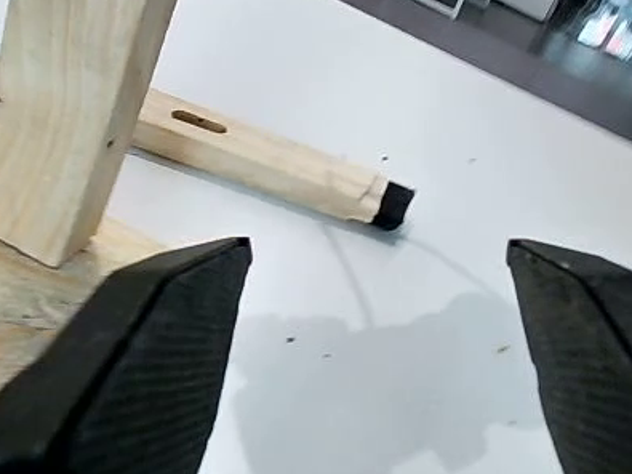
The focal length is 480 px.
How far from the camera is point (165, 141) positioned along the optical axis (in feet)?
0.918

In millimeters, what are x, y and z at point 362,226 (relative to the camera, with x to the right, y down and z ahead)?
(30, -7, 303)

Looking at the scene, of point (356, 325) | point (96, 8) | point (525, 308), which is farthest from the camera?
point (356, 325)

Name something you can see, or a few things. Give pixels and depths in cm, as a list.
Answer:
- standing leg [93, 23]: 16.7 cm

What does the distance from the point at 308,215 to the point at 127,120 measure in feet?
0.409

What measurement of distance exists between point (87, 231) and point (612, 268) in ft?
0.661

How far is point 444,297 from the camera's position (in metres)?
0.279

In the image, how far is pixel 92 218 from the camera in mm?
214

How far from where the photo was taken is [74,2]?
0.541ft

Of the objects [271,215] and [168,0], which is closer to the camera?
[168,0]

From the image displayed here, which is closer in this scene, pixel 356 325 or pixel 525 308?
pixel 525 308

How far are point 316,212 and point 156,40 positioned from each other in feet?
0.468

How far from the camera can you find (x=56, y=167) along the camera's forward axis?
0.194 metres

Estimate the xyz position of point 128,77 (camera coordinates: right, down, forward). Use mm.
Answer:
(-65, -56, 177)

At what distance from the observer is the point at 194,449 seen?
0.264 feet

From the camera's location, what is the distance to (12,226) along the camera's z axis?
0.206 metres

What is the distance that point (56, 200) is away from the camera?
0.199 m

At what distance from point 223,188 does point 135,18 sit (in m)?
0.129
